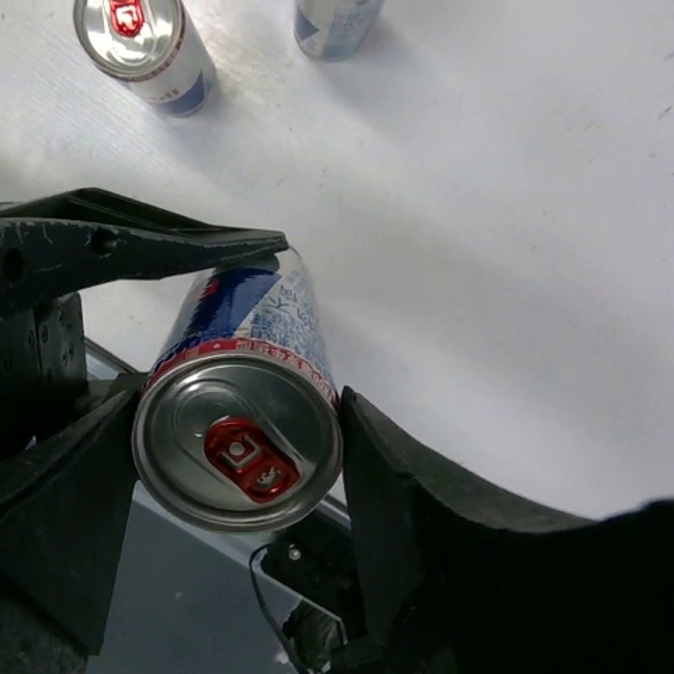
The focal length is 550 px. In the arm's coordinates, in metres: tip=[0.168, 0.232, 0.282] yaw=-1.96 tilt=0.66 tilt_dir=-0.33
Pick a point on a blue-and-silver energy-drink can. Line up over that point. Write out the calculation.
Blue-and-silver energy-drink can: at (333, 28)
Spot straight below the gripper: (238, 402)
Error right in the image ≈ 0.036 m
Error up in the image ≈ 0.151 m
Image right, in the arm's axes = (cos(yaw), sin(yaw)) = (cos(-1.96), sin(-1.96)) = (-0.379, -0.925)
Image up, in the arm's axes = (-sin(yaw), cos(yaw)) = (0.925, -0.379)
Move = error right * image right + error up * image up = 0.036 * (-0.379, -0.925) + 0.151 * (0.925, -0.379) = (0.126, -0.091) m
Goal = tip + move = (0.168, 0.232) + (0.126, -0.091) = (0.294, 0.141) m
Length of the move = sqrt(0.126^2 + (-0.091)^2) = 0.155 m
Already lined up (within 0.02 m)? 0.155 >= 0.02, so no
